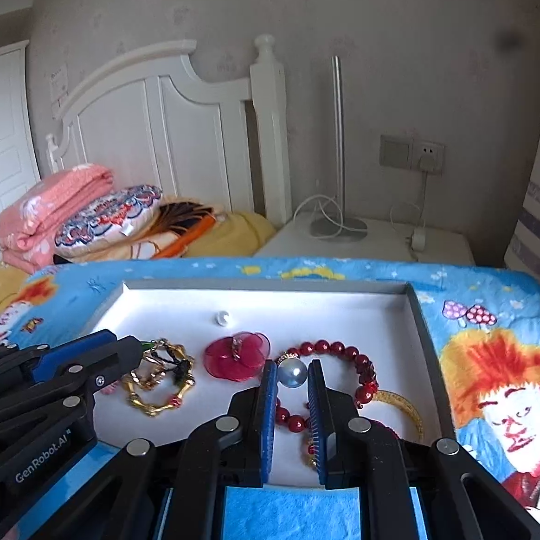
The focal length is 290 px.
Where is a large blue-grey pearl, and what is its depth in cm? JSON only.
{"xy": [292, 372], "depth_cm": 11.9}
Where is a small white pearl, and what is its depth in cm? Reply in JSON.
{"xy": [222, 317], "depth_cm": 24.5}
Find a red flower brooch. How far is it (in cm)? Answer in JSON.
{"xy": [237, 356], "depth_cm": 19.3}
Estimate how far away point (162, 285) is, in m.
0.268
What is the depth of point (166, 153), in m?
0.851
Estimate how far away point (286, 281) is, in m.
0.252
